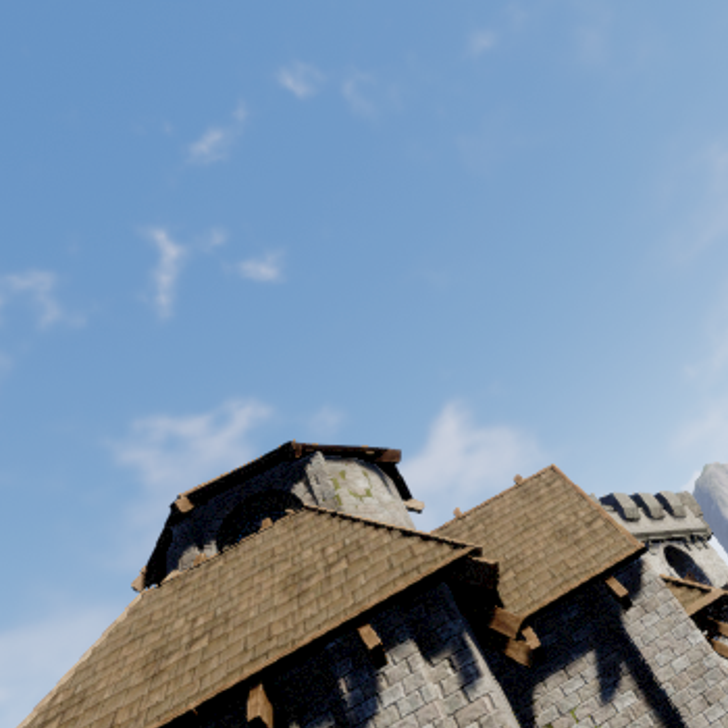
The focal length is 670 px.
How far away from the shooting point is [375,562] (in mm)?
8853

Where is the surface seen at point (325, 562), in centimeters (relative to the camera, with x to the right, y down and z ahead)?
(-45, 292, 949)

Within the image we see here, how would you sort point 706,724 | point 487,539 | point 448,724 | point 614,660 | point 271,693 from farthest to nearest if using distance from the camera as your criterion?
1. point 487,539
2. point 614,660
3. point 706,724
4. point 271,693
5. point 448,724

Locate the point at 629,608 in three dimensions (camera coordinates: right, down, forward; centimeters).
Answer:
(409, 391, 959)

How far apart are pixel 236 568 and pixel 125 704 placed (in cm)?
243

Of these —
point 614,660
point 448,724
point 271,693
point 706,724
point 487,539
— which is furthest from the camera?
point 487,539

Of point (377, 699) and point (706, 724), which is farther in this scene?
point (706, 724)

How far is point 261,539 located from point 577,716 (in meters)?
5.64

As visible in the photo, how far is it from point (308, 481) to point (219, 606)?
4946 mm

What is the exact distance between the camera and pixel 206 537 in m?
14.6

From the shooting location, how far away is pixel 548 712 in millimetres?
9584

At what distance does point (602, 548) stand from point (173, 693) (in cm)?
660

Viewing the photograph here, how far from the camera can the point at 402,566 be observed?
8428 millimetres

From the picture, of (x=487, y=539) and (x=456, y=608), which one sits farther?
(x=487, y=539)

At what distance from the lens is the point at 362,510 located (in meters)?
14.3

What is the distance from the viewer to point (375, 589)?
27.1 feet

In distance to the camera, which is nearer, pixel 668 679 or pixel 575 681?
pixel 668 679

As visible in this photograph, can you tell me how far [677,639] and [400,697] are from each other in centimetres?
472

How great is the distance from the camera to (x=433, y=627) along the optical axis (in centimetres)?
801

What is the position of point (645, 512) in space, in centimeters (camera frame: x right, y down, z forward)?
(1730, 973, 3809)

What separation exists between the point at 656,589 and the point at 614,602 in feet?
2.28

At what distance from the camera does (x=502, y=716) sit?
7155 millimetres

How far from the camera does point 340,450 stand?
50.1 ft
